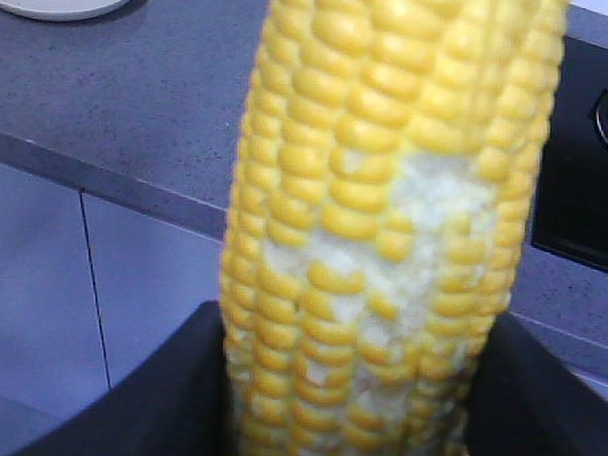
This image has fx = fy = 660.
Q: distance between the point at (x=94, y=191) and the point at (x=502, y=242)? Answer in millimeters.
604 millimeters
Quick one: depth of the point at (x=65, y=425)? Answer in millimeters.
84 millimeters
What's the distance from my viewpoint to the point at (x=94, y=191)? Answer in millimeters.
652 millimeters
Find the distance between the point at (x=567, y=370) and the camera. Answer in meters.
0.092 meters
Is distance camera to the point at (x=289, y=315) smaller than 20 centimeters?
yes
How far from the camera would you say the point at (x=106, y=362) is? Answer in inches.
36.4 inches
